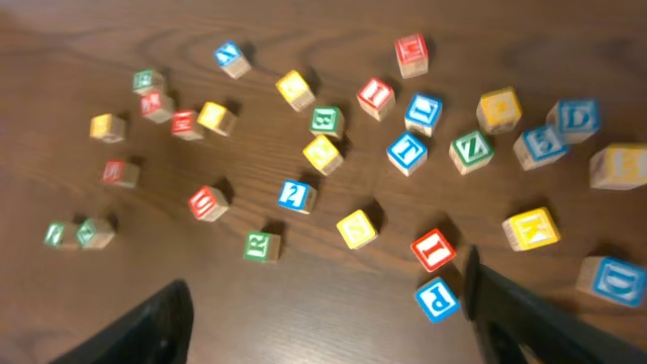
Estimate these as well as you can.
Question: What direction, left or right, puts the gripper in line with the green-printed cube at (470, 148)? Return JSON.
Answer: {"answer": "right"}

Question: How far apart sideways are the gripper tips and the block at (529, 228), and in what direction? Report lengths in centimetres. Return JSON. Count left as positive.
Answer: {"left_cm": -18.5}

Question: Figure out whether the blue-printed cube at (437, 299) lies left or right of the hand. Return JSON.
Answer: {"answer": "right"}

